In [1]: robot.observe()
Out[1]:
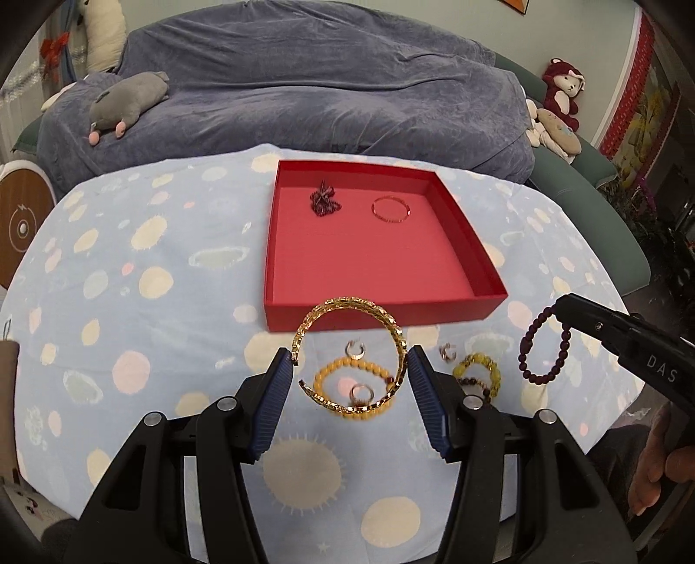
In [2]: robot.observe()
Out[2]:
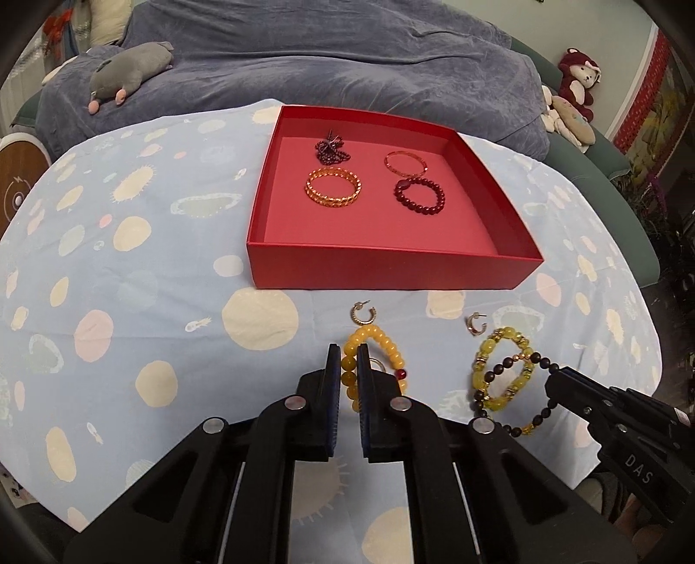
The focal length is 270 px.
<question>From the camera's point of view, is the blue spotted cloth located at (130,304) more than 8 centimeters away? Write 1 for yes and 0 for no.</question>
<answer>1</answer>
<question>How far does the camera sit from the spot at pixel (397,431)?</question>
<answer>The camera is 7.2 centimeters from the spot at pixel (397,431).</answer>
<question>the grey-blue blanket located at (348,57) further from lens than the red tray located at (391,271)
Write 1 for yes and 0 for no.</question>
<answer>1</answer>
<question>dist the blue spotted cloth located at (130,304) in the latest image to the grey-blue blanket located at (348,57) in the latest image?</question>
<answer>Somewhere around 120.6 centimeters.</answer>
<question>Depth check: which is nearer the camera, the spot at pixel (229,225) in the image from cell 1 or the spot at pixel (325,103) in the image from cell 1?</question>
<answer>The spot at pixel (229,225) in the image from cell 1, by the look of it.</answer>
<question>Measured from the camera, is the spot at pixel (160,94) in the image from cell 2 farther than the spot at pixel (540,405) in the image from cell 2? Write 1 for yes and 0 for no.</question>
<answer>1</answer>
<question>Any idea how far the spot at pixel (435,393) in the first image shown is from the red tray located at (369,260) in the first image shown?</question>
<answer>Just about 24.0 centimeters.</answer>
